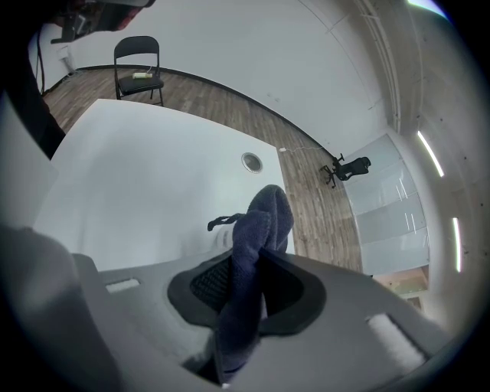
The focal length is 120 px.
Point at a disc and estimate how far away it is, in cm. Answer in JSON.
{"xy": [252, 162], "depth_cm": 29.7}
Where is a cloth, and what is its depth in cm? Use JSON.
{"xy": [269, 208], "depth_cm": 11.2}
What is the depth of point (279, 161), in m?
1.717
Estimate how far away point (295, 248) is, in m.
1.242
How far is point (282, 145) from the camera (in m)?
1.952
